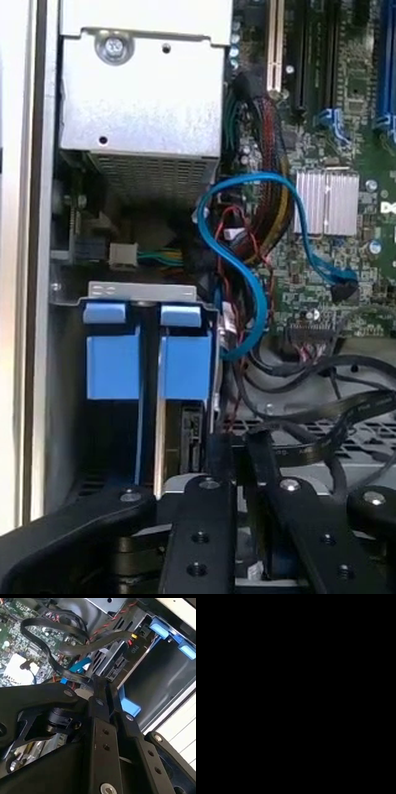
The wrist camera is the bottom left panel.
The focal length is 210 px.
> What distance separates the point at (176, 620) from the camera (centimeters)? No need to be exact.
17 cm.
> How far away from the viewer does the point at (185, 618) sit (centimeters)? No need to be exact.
Estimated at 16 cm.
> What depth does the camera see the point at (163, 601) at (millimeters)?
Close to 151 mm.
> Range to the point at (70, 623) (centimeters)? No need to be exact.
About 31 cm from the camera.
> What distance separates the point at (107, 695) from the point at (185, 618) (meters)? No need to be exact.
Estimated: 0.08 m.
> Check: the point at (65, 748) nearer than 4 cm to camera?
no
